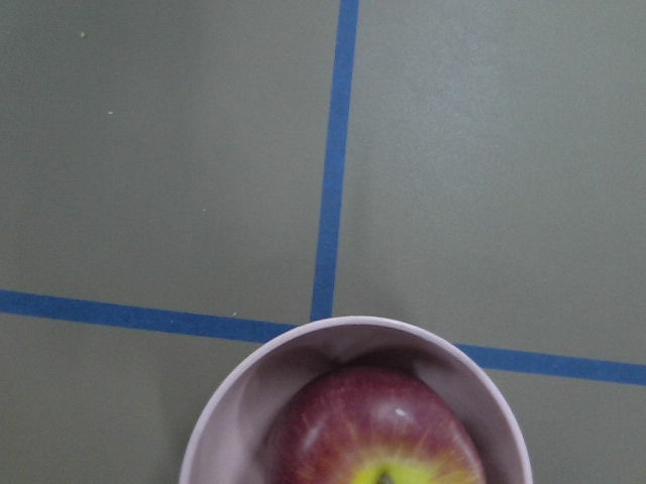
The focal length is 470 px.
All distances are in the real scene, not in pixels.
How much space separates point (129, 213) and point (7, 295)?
0.227 ft

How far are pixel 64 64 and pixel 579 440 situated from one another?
328mm

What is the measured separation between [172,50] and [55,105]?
66mm

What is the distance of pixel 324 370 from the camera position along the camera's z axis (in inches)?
8.09

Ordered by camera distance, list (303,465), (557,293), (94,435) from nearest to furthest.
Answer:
(303,465) → (94,435) → (557,293)

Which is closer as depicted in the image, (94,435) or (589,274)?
(94,435)

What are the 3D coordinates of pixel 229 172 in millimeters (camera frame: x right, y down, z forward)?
(-48, -37, 242)

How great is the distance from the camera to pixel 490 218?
0.248 meters

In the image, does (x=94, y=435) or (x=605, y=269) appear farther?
(x=605, y=269)

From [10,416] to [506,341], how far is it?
24.1 centimetres

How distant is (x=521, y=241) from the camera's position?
0.248 m

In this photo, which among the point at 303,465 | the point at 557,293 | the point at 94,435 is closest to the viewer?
the point at 303,465

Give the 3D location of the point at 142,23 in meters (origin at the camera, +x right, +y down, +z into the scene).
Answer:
(-0.097, -0.119, 0.252)

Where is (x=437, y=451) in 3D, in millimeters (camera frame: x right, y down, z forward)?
(41, 74, 167)

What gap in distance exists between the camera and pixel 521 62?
10.37 inches

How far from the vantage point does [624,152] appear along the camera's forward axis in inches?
10.21

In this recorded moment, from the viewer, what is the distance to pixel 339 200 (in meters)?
0.244

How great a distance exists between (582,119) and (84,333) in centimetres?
28.5

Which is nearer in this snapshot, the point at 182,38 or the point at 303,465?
the point at 303,465

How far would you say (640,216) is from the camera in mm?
254

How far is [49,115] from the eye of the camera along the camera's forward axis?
24.0 cm

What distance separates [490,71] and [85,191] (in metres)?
0.225

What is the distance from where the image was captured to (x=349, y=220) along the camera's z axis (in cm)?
24.3
